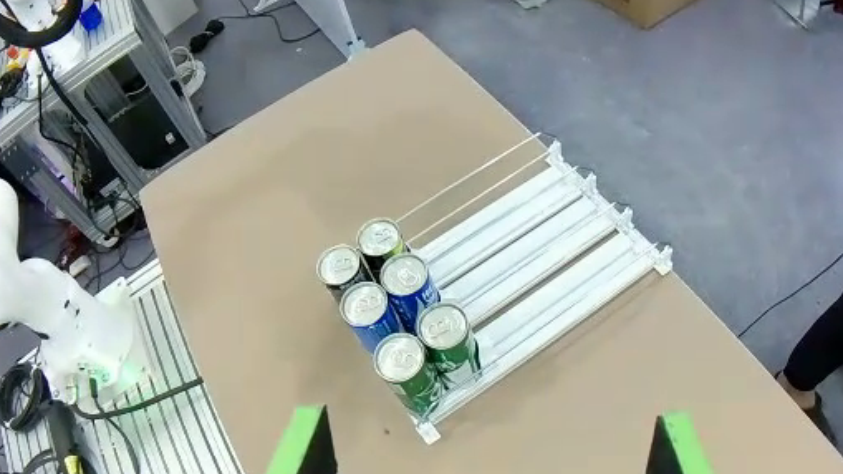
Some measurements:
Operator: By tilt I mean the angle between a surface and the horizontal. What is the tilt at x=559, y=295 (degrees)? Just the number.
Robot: 1
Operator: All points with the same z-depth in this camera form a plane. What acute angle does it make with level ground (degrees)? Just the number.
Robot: 35
